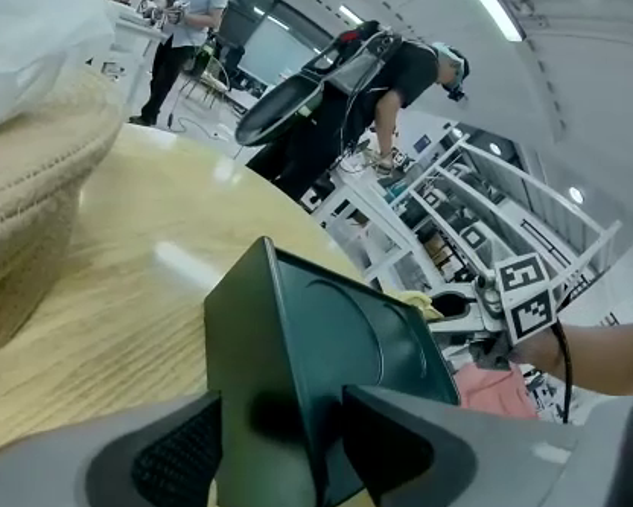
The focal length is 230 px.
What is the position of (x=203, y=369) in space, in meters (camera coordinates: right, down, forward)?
(-0.076, 0.078, 0.131)

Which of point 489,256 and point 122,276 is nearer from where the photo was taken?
point 122,276

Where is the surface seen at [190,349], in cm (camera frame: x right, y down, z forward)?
(-8.5, 6.6, 13.4)

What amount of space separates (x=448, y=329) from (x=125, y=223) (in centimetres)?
36.7

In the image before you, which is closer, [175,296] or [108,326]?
[108,326]

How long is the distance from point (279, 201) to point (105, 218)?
0.301 meters

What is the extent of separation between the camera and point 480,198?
6.850 feet

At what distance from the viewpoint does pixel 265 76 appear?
4.553 m

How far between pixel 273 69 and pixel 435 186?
4322 millimetres

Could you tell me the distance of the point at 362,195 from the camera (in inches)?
43.84

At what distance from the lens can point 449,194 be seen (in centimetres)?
280.7

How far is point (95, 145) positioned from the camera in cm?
7.2

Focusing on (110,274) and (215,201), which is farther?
(215,201)

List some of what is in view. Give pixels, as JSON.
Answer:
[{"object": "white bag", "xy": [15, 40]}]

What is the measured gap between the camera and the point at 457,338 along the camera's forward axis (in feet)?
0.899

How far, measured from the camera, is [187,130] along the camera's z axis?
7.128 ft

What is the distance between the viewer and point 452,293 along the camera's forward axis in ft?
1.057

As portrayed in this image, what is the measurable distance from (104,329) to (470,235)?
8.111ft
